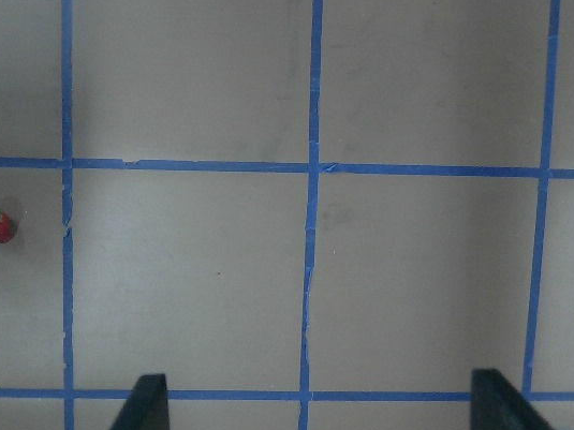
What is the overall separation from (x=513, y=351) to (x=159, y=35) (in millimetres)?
486

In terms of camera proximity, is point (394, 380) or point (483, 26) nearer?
point (483, 26)

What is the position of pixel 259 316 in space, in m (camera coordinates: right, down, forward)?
(-0.029, 0.105, 0.515)

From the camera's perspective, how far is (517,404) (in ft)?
0.409

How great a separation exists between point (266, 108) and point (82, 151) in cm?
18.7

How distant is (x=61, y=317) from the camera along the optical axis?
504 mm

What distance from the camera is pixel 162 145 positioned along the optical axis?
491 millimetres

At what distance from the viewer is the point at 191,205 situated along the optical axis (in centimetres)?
49.9

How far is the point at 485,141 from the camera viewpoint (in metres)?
0.506

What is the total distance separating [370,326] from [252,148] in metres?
0.221

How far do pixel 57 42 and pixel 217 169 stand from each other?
0.197m

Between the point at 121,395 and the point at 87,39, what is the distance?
360 millimetres

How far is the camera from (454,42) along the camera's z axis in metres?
0.494

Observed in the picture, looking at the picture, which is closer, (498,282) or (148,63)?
(148,63)

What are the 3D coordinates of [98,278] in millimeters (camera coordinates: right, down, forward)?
(-191, 64, 502)

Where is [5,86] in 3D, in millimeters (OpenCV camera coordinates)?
(-274, -125, 476)

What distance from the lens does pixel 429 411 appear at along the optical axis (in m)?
0.535

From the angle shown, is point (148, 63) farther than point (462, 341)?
No

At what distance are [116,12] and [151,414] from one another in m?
0.445

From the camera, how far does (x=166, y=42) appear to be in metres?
0.480

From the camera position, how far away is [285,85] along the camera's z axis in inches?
19.30
